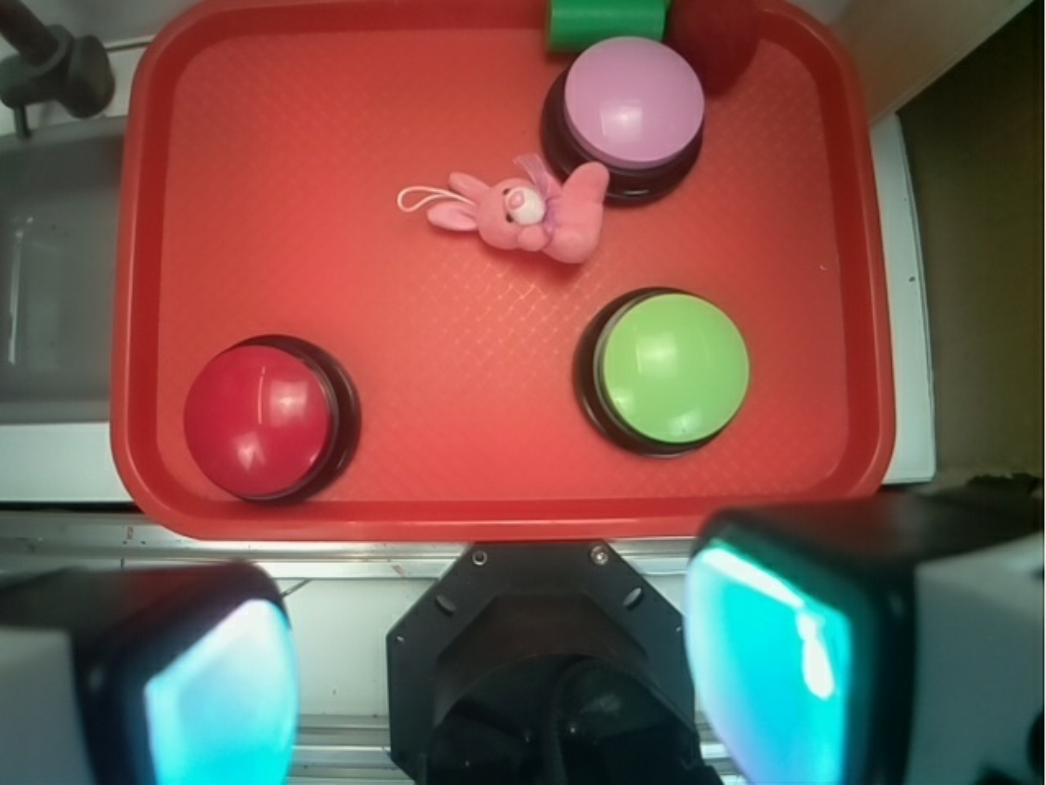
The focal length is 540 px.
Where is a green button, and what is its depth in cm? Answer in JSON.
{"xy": [670, 370], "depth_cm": 25.2}
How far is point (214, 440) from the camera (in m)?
0.24
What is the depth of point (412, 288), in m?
0.28
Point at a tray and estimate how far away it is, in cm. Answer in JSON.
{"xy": [326, 278], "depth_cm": 28.5}
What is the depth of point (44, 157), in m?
0.29
